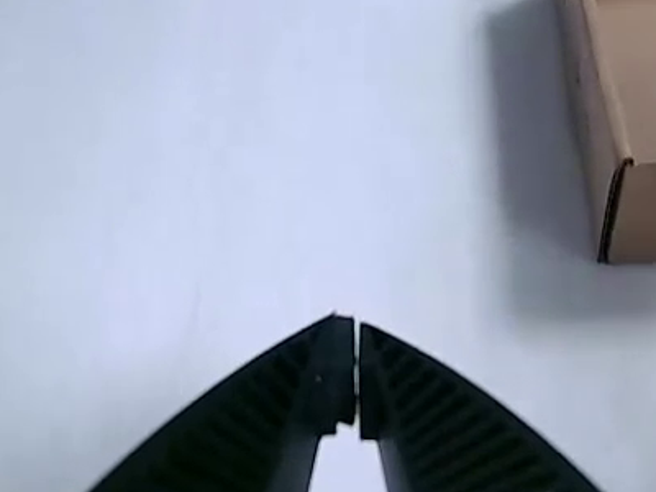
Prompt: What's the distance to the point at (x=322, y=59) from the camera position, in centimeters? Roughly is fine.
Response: about 32 centimeters

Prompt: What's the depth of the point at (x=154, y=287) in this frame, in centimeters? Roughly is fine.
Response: about 26 centimeters

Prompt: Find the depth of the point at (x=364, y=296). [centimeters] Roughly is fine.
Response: about 25 centimeters

